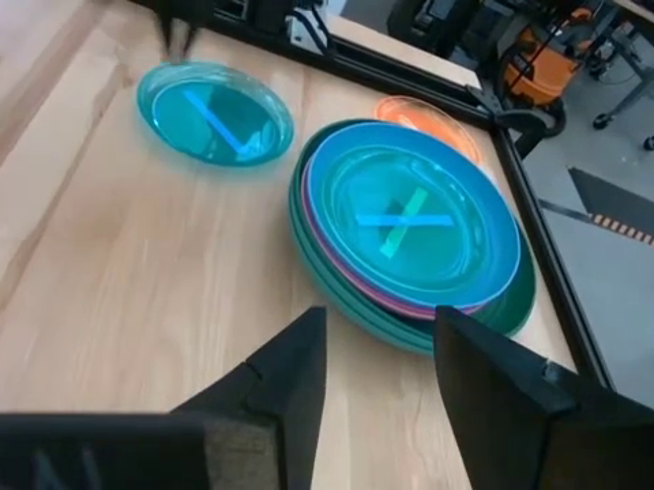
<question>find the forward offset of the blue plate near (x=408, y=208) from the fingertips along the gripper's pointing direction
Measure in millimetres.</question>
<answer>Around 290 millimetres to go.</answer>
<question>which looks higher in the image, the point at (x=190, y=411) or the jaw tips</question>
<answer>In the image, the jaw tips appear higher than the point at (x=190, y=411).</answer>
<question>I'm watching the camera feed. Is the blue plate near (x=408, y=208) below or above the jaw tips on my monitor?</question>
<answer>The blue plate near (x=408, y=208) appears above the jaw tips in the shot.</answer>
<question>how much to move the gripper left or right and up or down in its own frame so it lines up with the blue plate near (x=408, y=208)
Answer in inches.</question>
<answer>It's 2.1 inches right and 2.0 inches down in the gripper's frame.</answer>
